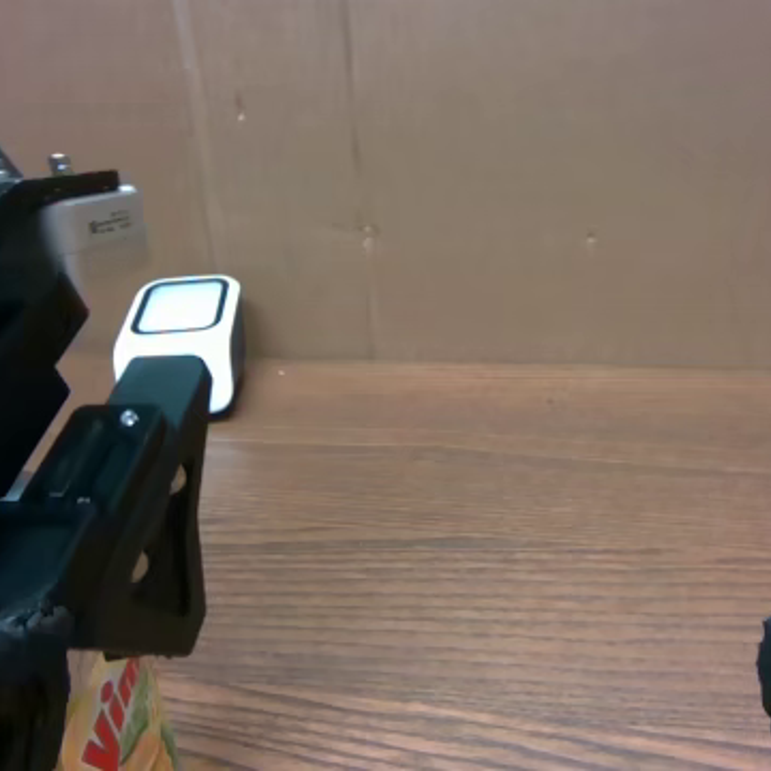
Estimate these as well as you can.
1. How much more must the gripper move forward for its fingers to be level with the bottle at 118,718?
Something like 69 millimeters.
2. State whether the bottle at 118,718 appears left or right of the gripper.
Hmm, left.
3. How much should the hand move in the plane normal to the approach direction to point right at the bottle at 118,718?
Shift 90 millimeters to the left and 100 millimeters down.
